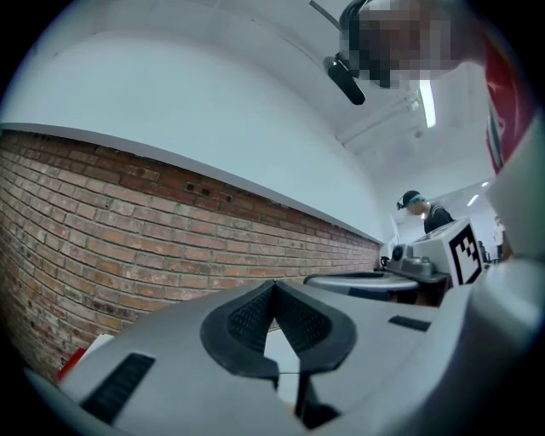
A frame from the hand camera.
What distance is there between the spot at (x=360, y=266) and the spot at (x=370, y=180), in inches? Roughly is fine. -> It's about 82 in.
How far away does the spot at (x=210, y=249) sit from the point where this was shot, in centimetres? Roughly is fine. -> 54 cm or so.
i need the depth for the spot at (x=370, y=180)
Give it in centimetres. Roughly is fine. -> Looks like 246 cm.
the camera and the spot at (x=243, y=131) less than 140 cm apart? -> yes
